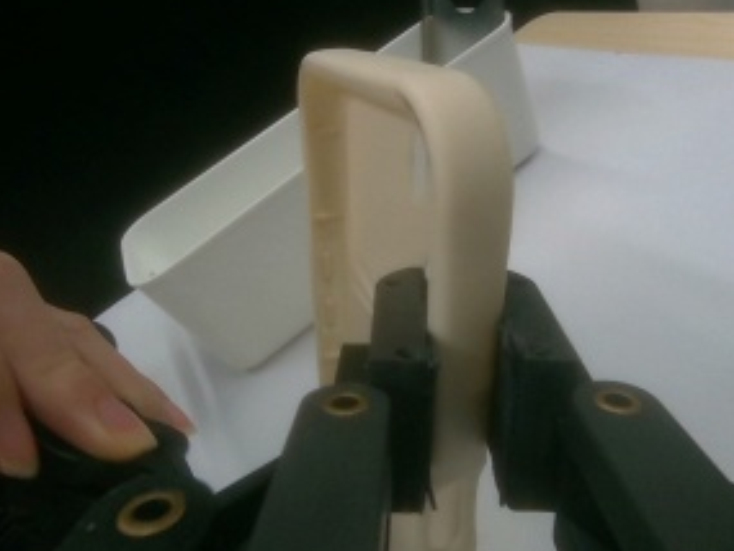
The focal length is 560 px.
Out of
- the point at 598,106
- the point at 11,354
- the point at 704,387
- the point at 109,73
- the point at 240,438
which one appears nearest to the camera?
the point at 11,354

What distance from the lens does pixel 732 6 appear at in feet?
5.54

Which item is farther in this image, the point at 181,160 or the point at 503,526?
the point at 181,160

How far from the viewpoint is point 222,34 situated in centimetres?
65.0

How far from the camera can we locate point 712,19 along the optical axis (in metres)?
0.45

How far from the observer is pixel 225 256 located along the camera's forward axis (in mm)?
315

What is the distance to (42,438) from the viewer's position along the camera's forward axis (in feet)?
0.42

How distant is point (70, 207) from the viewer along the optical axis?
0.64 metres

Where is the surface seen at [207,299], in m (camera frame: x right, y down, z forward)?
(-0.089, 0.014, 0.322)

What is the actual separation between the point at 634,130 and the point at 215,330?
11.51 inches

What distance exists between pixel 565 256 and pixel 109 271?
55.6cm

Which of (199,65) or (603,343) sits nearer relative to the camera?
(603,343)

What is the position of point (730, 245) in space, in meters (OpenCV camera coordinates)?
(0.175, -0.014, 0.258)

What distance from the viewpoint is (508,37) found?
33.3 centimetres

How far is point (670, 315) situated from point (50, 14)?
0.62 metres

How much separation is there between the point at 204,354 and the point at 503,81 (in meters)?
0.27

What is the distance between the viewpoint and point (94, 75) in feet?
1.98
